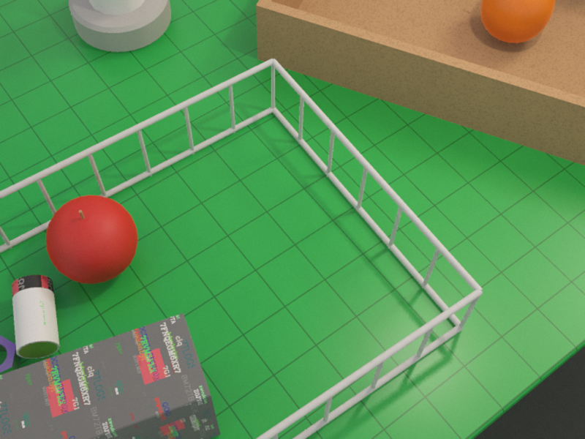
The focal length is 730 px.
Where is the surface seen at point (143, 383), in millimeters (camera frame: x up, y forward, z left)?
(-110, 491, 100)

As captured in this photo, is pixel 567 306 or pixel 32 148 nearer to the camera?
pixel 567 306

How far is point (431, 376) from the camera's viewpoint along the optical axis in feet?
1.962

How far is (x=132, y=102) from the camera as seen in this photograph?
74.5cm

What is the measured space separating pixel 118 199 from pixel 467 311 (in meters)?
0.332

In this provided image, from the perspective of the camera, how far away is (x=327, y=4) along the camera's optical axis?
820 millimetres

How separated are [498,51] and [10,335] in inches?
22.27

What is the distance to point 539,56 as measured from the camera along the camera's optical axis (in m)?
0.784

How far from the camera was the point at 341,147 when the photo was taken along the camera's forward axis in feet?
2.359

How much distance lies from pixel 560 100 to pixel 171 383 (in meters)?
0.426

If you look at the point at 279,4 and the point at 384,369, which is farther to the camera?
the point at 279,4

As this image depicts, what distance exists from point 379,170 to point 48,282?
32.1 centimetres

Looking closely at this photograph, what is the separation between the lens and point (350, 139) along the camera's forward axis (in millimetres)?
725

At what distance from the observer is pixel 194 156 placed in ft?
2.329

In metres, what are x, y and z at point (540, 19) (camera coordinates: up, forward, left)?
(0.204, 0.741, -0.253)

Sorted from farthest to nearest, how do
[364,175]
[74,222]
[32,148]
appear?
[32,148] → [364,175] → [74,222]

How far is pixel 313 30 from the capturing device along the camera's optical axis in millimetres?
711
